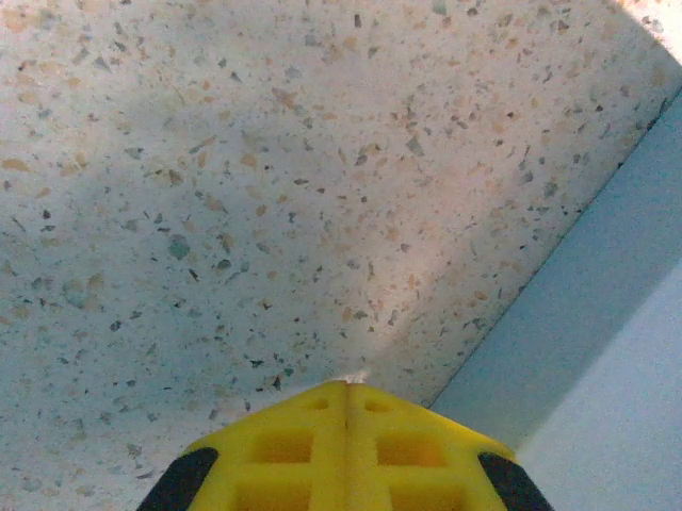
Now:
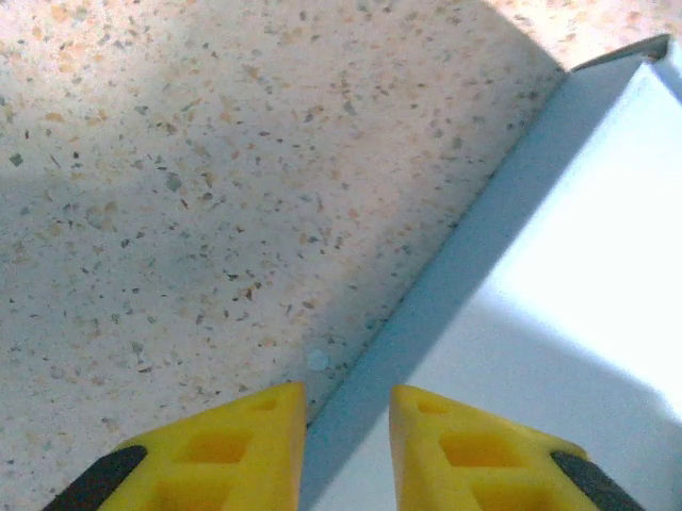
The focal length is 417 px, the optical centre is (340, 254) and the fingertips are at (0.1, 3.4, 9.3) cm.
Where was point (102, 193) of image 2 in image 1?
[84, 263]
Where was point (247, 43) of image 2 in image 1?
[280, 59]
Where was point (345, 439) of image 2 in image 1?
out of view
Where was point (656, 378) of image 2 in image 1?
out of view
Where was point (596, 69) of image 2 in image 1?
out of view
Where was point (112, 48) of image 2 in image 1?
[92, 68]
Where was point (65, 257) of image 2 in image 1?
[37, 345]
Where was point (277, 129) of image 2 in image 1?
[318, 175]
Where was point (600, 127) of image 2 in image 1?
out of view
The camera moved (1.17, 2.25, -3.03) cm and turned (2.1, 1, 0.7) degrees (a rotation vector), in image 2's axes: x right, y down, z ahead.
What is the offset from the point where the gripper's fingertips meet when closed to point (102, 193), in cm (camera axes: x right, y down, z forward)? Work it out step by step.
Same point in image 1: (84, 263)
Lens distortion: small
Without the rotation = (84, 263) rotated by (-2.1, -1, -0.7) degrees = (74, 282)
Parallax in y = 282 - 193 = 89 px
Pixels from centre = 282 - 254 = 28 px
Depth = (focal length * move down - pixels from centre * move ahead) / parallax = (417 * 2.25 - 28 * (-3.03)) / 89 = (938.25 - (-84.84)) / 89 = 1023.09 / 89 = 11.5 cm
Right of the camera = (x - centre x) * depth / focal length = (102 - 340) * 11.5 / 417 = -6.6 cm
Down from the camera = (y - centre y) * depth / focal length = (193 - 254) * 11.5 / 417 = -1.7 cm
From the fingertips = (right, down, depth) - fingertips = (-6.6, -1.7, 11.5) - (0.1, 3.4, 9.3) = (-6.7, -5.1, 2.2) cm
If I closed now, would that point be between the fingertips? no
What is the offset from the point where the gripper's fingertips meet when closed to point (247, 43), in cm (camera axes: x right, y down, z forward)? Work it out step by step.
Same point in image 1: (280, 59)
Lens distortion: small
Without the rotation = (280, 59) rotated by (-2.1, -1, -0.7) degrees = (271, 78)
Parallax in y = 78 - 43 = 35 px
Pixels from centre = 78 - 254 = -176 px
Depth = (focal length * move down - pixels from centre * move ahead) / parallax = (417 * 2.25 - (-176) * (-3.03)) / 35 = (938.25 - 533.28) / 35 = 404.97 / 35 = 11.6 cm
Right of the camera = (x - centre x) * depth / focal length = (247 - 340) * 11.6 / 417 = -2.6 cm
Down from the camera = (y - centre y) * depth / focal length = (43 - 254) * 11.6 / 417 = -5.9 cm
From the fingertips = (right, down, depth) - fingertips = (-2.6, -5.9, 11.6) - (0.1, 3.4, 9.3) = (-2.7, -9.3, 2.3) cm
If I closed now, would that point be between the fingertips? no
